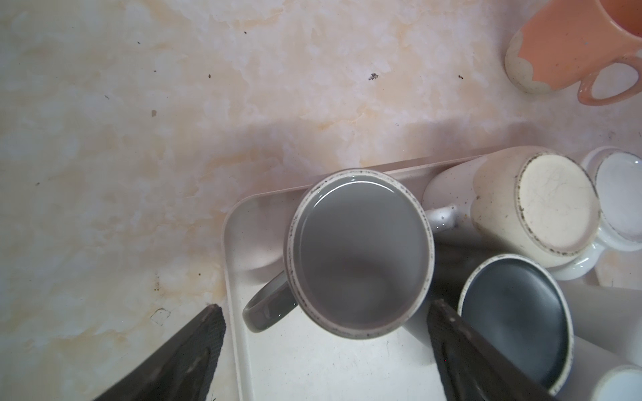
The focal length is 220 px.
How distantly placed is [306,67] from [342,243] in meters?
0.208

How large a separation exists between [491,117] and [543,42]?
0.080 meters

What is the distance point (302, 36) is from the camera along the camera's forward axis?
0.254 meters

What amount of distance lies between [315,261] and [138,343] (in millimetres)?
191

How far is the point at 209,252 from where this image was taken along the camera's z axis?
20.4cm

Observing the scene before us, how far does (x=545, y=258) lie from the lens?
5.90 inches

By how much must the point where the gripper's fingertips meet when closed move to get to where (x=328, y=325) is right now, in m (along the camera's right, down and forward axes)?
(0.003, 0.006, 0.007)

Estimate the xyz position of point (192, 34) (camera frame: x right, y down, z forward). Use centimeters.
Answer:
(-13.9, -15.4, 23.5)

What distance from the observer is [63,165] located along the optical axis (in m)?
0.198

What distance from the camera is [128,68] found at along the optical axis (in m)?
0.220

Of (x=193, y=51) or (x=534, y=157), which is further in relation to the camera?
(x=193, y=51)

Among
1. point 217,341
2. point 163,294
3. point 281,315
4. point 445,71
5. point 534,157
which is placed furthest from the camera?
point 445,71

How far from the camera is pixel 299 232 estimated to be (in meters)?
0.105

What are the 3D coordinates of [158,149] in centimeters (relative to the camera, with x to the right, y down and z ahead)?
(-15.7, -3.7, 21.2)

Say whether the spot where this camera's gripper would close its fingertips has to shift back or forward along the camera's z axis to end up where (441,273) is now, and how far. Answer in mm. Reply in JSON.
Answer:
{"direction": "forward", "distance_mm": 62}

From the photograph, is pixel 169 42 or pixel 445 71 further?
pixel 445 71

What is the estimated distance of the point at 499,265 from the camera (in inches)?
5.45

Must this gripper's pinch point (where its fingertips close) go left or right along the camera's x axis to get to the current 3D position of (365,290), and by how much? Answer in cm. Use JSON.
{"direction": "right", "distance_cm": 2.0}

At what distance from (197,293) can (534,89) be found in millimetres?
429

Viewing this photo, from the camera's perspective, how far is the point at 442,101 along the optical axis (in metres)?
0.268

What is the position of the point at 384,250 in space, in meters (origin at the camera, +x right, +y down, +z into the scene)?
(0.030, 0.028, 0.111)

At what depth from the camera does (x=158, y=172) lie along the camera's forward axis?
208mm

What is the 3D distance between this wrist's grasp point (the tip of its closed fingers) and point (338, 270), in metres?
0.021

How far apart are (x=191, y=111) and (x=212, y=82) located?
1.42 inches

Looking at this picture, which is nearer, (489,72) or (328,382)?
(328,382)

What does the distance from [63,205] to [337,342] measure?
26.6 cm

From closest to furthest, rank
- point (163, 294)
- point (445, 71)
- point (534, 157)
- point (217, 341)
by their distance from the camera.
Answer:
1. point (217, 341)
2. point (534, 157)
3. point (163, 294)
4. point (445, 71)
